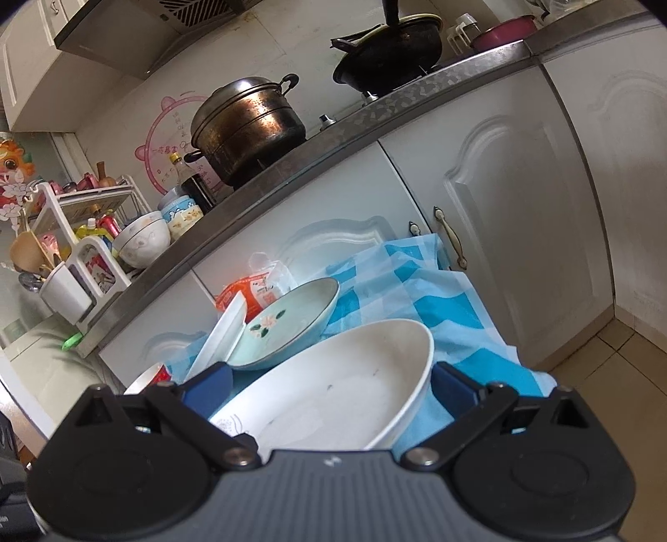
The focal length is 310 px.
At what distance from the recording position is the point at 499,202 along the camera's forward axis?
19.89 inches

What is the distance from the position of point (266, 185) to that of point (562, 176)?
58.5 cm

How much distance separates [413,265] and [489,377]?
8.31 inches

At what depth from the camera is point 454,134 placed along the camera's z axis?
46.5cm

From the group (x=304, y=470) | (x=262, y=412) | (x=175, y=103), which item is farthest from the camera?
(x=175, y=103)

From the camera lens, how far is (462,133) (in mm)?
463

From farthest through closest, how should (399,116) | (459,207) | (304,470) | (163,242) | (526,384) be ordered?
(163,242)
(459,207)
(399,116)
(526,384)
(304,470)

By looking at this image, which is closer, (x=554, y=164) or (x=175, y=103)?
(x=554, y=164)

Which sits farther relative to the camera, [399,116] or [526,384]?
[399,116]

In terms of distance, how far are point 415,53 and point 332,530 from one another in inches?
32.15

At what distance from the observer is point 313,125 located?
3.189 feet

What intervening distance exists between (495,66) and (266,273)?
22.50 inches

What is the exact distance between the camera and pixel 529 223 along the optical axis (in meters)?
0.517

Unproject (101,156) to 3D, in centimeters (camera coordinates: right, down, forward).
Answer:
(-98.3, -57.5, 95.9)

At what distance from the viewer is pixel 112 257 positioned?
55.5 centimetres

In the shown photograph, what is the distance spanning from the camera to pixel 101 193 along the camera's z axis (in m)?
0.697

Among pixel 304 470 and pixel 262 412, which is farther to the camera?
pixel 262 412

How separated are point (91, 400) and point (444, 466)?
0.095 m

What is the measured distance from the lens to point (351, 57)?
571mm

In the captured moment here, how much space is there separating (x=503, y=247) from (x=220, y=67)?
111.4 centimetres

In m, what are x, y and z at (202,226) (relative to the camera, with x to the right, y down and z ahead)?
(-0.226, -0.115, 0.505)

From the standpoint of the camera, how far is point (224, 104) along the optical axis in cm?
59.6

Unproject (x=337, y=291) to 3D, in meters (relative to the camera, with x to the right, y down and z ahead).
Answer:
(0.006, 0.000, 0.362)
